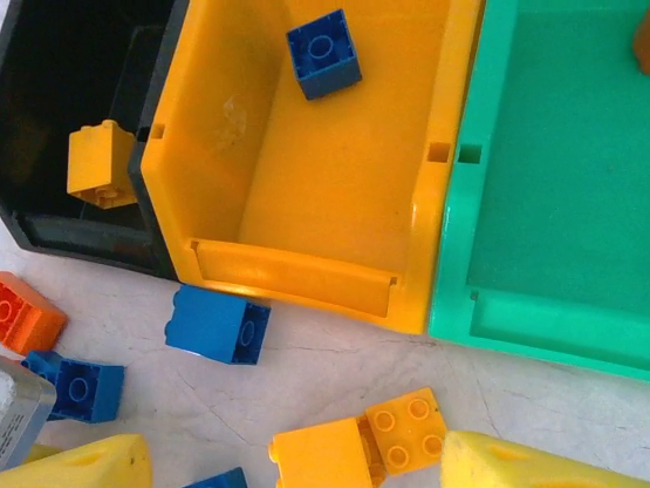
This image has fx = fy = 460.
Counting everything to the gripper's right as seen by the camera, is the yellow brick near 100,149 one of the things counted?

no

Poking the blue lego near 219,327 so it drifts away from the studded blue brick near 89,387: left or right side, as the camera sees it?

left

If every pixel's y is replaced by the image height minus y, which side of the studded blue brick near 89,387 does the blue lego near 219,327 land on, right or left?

right

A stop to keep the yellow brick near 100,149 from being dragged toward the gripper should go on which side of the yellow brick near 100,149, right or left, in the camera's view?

right

